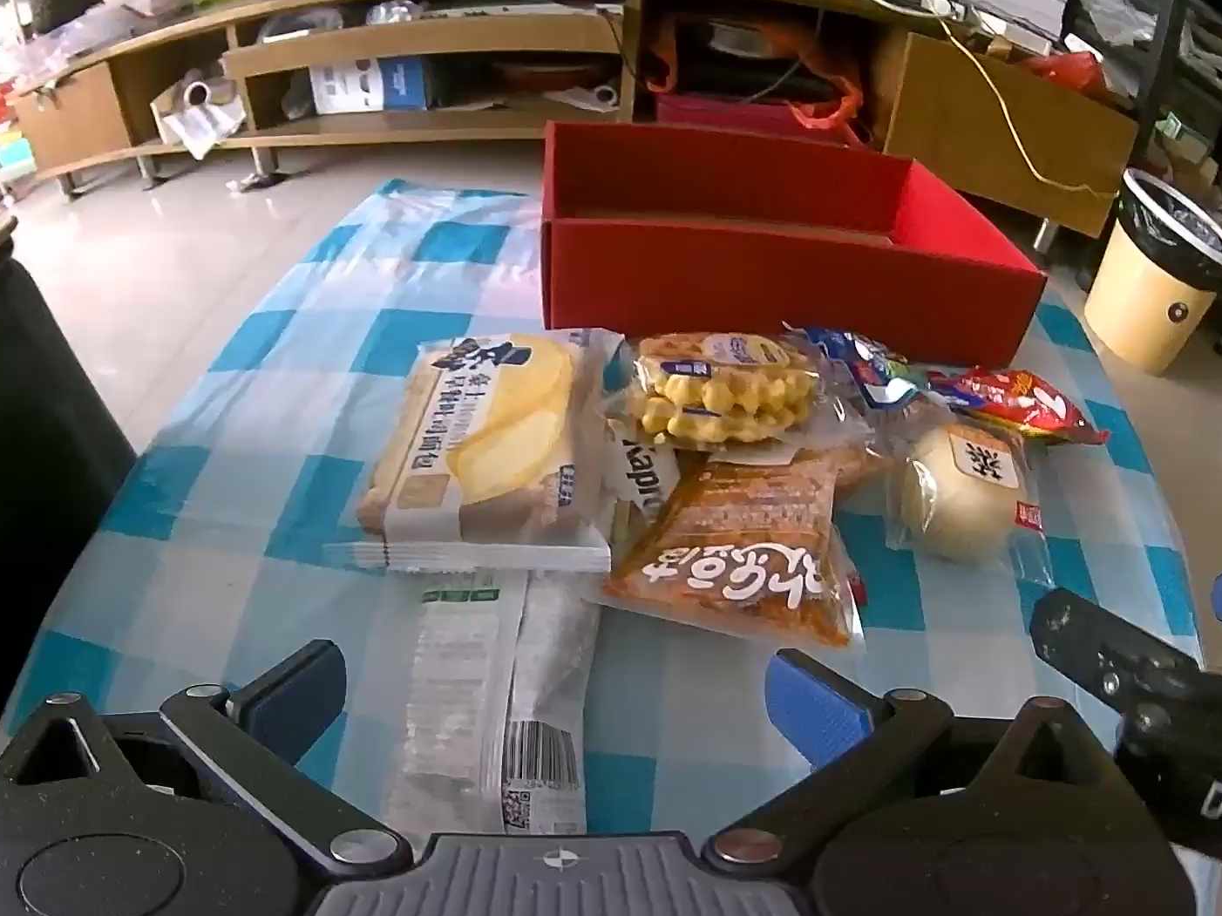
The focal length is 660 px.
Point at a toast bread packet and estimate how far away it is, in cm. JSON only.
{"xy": [491, 467], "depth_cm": 23.6}
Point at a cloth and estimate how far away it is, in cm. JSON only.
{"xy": [205, 577], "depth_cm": 24.8}
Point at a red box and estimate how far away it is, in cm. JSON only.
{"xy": [665, 227], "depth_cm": 27.4}
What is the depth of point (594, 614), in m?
0.220
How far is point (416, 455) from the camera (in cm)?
24.9
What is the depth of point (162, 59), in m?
0.996
